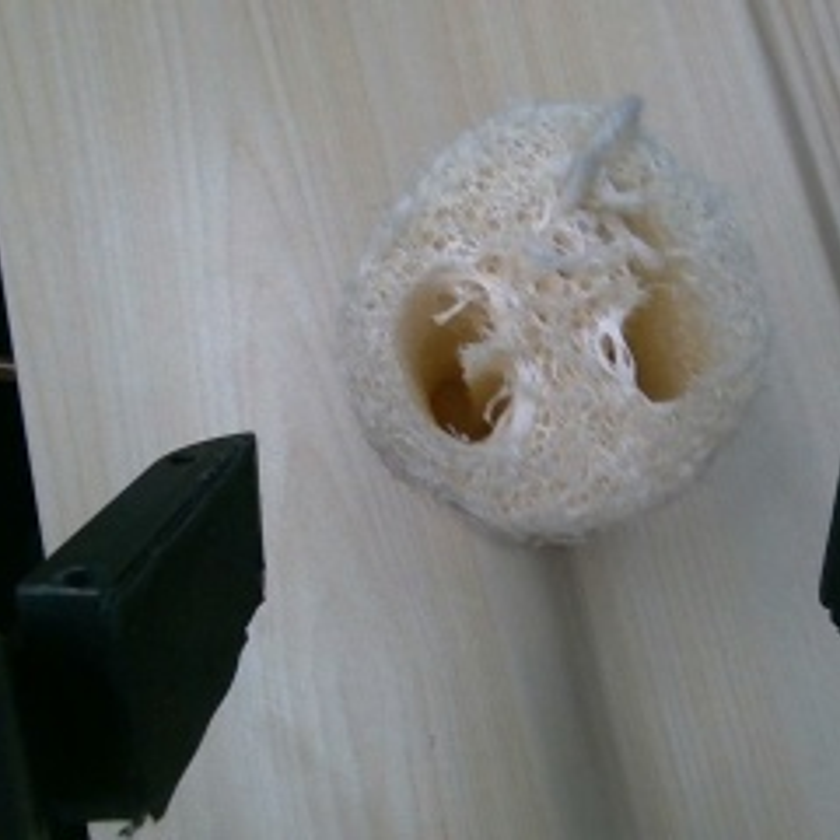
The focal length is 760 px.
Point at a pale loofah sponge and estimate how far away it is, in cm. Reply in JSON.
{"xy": [558, 327], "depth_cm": 10.7}
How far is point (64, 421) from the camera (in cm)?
19.6
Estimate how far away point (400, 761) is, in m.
0.178
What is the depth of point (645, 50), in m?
0.198
